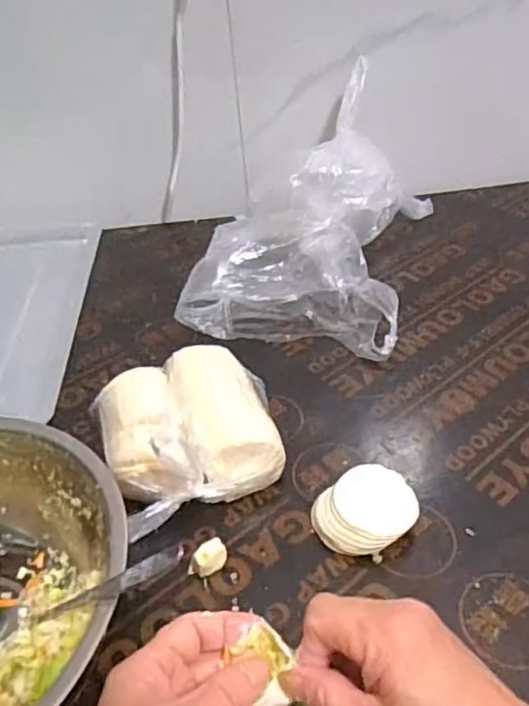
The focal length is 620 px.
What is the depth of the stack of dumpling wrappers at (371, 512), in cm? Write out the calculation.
Opposite edges: (400, 474), (329, 548)
Real span ≈ 7.6 cm
Span in pixels = √((400 − 329)² + (548 − 474)²) = 103 px
Distance = focal length × real span ÷ span in pixels = 620 × 7.6 ÷ 103 = 45.7 cm
